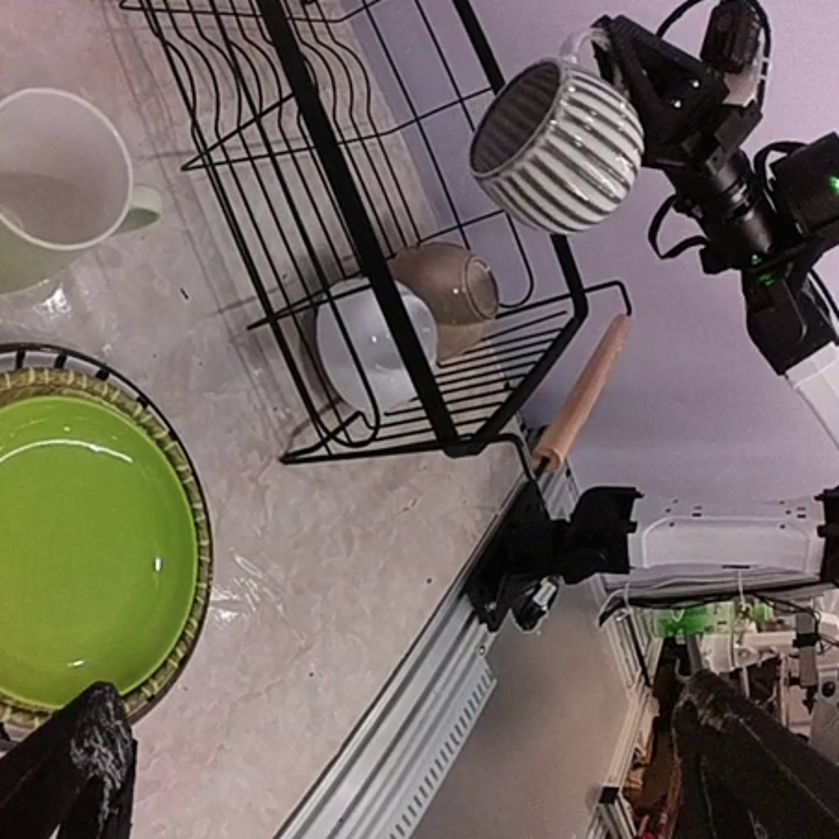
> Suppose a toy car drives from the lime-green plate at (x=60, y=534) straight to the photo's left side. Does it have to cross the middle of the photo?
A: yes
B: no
B
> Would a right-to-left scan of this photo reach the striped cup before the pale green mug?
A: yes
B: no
A
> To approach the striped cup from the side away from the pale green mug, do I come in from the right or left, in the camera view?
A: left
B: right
B
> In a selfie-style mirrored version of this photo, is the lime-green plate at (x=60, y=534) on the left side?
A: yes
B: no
B
